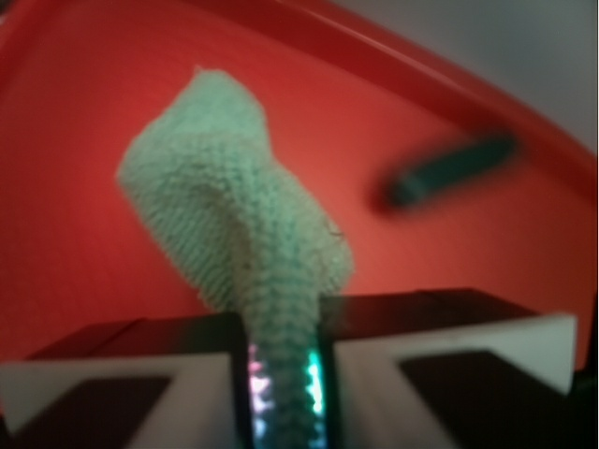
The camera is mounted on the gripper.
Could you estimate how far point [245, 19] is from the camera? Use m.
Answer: 0.144 m
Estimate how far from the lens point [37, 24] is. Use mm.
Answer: 131 mm
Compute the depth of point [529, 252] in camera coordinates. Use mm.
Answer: 157 mm
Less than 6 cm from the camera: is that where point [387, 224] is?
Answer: no
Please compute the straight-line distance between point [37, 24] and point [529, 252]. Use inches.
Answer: 10.8 in
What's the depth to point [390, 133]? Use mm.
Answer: 152 mm
